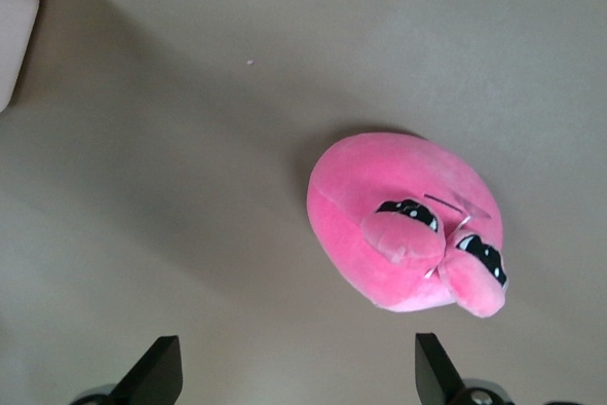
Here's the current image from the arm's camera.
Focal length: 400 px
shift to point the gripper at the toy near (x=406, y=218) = right: 6.5 cm; up: 3.5 cm
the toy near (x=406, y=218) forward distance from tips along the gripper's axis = 9.9 cm
